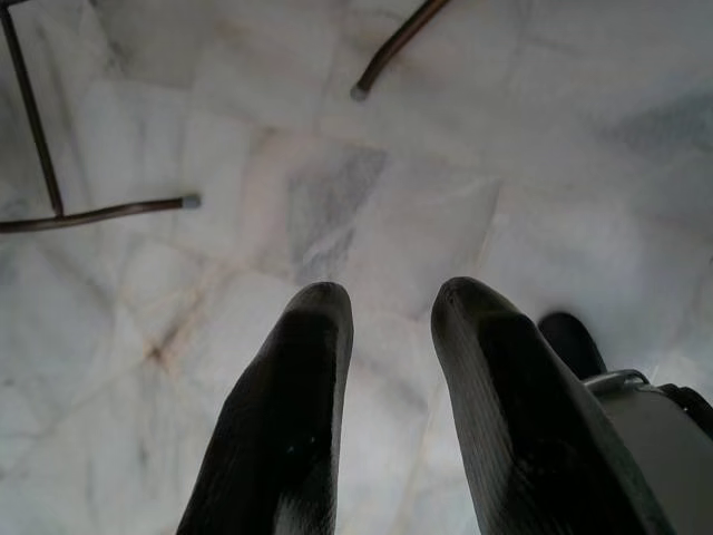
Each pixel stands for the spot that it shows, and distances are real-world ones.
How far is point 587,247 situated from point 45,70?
1.152 m

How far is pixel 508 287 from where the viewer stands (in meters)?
0.661

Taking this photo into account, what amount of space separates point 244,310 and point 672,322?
670 mm

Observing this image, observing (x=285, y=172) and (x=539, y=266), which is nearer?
(x=539, y=266)

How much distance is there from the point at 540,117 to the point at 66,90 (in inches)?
38.18

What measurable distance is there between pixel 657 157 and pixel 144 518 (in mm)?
1129

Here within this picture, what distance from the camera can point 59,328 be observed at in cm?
100.5

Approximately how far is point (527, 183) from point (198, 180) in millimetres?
595

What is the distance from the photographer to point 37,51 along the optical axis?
3.275 ft

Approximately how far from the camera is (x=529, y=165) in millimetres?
649

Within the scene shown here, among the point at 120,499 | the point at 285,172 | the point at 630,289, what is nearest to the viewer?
the point at 630,289

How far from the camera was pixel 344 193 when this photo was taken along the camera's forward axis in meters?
0.756

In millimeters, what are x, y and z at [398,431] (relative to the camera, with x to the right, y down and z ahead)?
(59, 261, 723)

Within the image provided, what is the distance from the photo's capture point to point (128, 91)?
35.99 inches

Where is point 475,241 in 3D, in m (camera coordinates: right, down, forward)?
(0.171, -0.041, 0.677)

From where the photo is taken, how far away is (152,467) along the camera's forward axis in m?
0.925

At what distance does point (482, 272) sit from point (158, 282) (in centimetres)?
63.0

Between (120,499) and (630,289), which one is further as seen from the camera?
(120,499)

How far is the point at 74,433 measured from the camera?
3.279 ft

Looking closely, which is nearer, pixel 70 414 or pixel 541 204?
pixel 541 204

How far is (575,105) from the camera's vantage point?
629mm

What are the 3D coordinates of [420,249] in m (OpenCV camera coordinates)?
(0.093, -0.030, 0.708)

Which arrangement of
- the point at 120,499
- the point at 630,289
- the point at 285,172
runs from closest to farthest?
the point at 630,289, the point at 285,172, the point at 120,499
